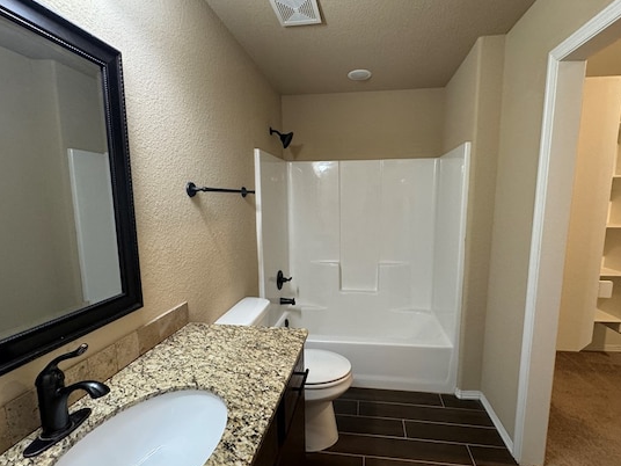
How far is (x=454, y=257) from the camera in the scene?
2.20m

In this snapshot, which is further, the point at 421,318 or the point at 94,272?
the point at 421,318

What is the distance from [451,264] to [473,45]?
4.89 ft

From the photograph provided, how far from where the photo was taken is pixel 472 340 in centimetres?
207

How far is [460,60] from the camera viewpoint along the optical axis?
7.01 feet

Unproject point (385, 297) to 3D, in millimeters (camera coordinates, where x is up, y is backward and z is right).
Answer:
(-641, -2958, 750)

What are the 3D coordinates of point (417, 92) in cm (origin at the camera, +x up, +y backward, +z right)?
(126, -272, 97)

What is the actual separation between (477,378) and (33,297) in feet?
8.12

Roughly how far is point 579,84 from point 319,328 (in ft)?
8.39

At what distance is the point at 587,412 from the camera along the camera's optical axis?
192 centimetres

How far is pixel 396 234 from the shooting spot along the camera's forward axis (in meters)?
2.90

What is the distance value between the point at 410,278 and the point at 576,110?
1866 millimetres

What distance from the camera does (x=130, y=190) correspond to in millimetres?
1075

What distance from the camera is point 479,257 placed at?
200 cm

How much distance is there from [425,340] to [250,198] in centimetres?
175

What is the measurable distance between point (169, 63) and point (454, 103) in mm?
2029

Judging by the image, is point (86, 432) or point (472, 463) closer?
point (86, 432)

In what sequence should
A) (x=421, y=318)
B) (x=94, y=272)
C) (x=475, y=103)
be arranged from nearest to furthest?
(x=94, y=272)
(x=475, y=103)
(x=421, y=318)

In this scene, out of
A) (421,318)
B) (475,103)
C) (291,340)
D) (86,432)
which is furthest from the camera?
(421,318)

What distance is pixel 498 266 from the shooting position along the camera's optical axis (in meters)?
1.84

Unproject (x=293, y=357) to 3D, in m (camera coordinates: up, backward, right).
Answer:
(-0.44, -1.08, -0.06)

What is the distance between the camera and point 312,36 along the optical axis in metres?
1.85
